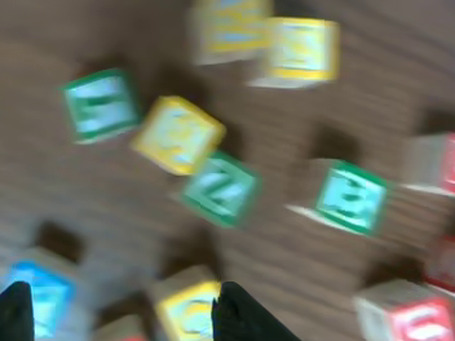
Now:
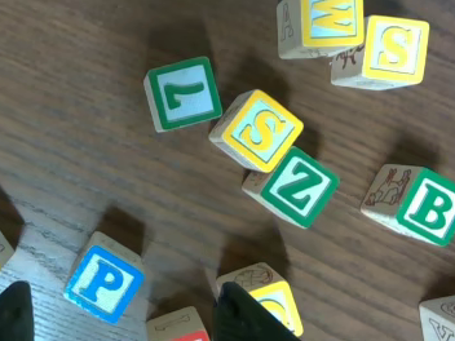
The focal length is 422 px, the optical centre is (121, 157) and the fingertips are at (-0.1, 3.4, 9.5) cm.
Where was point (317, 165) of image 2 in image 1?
[239, 166]
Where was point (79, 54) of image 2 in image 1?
[5, 74]
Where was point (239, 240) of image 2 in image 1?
[175, 245]
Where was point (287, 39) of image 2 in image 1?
[200, 45]
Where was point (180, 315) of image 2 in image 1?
[120, 323]
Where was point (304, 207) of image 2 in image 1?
[231, 207]
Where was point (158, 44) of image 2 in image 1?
[84, 59]
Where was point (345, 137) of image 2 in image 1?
[268, 136]
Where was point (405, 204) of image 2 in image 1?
[324, 197]
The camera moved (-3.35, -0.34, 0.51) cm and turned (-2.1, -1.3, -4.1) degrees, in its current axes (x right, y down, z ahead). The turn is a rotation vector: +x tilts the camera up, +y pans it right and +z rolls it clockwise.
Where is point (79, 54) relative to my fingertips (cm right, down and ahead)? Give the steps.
In image 1: (5, 74)
Lens distortion: small
With the camera's turn undone = (5, 74) rotated by (2.1, 1.3, 4.1) degrees = (21, 51)
Disparity in x = 21 - 79 = -58 px
Pixels from centre = 21 - 121 = -100 px
Depth = (focal length · move right - pixels from centre · move ahead) / disparity = (422 · (-3.35) - (-100) · 0.51) / (-58) = (-1413.7 - (-51)) / (-58) = -1362.7 / (-58) = 23.5 cm
Right of the camera = (x - centre x) · depth / focal length = (79 - 121) · 23.5 / 422 = -2.3 cm
Down from the camera = (y - centre y) · depth / focal length = (54 - 157) · 23.5 / 422 = -5.7 cm
From the fingertips = (right, down, depth) - fingertips = (-2.3, -5.7, 23.5) - (-0.1, 3.4, 9.5) = (-2.2, -9.1, 14.0) cm
Between the fingers? no
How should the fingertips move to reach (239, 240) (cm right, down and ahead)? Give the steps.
In image 1: (175, 245)
Lens distortion: small
With the camera's turn undone = (175, 245) rotated by (2.1, 1.3, 4.1) degrees = (178, 233)
Disparity in x = 178 - 239 = -61 px
Pixels from centre = 178 - 121 = 57 px
Depth = (focal length · move right - pixels from centre · move ahead) / disparity = (422 · (-3.35) - 57 · 0.51) / (-61) = (-1413.7 - 29.07) / (-61) = -1442.77 / (-61) = 23.7 cm
Right of the camera = (x - centre x) · depth / focal length = (239 - 121) · 23.7 / 422 = 6.6 cm
Down from the camera = (y - centre y) · depth / focal length = (240 - 157) · 23.7 / 422 = 4.7 cm
From the fingertips = (right, down, depth) - fingertips = (6.6, 4.7, 23.7) - (-0.1, 3.4, 9.5) = (6.7, 1.3, 14.2) cm
Between the fingers? no
